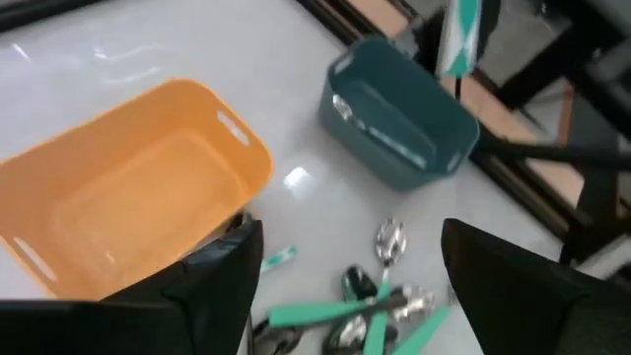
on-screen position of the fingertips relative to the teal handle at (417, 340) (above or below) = above
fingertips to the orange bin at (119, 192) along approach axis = 20.9 centimeters
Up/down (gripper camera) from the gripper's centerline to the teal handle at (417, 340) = down
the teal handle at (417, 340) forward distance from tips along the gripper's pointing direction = 17.1 centimeters
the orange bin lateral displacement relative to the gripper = left by 21.8 centimeters
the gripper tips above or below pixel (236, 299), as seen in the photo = above
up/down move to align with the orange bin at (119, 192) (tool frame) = down by 7.0 centimeters
